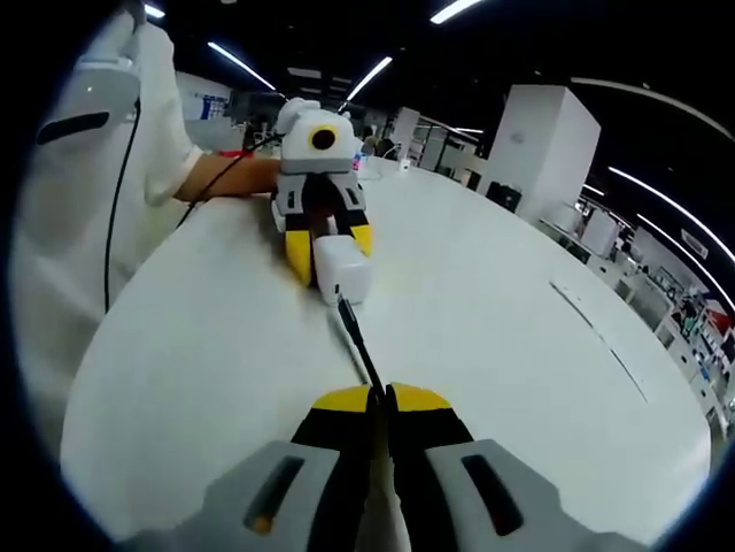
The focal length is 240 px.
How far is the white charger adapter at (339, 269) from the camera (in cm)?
17.9
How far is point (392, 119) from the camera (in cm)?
534.1
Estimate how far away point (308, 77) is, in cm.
421.1
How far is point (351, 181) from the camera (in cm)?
24.5
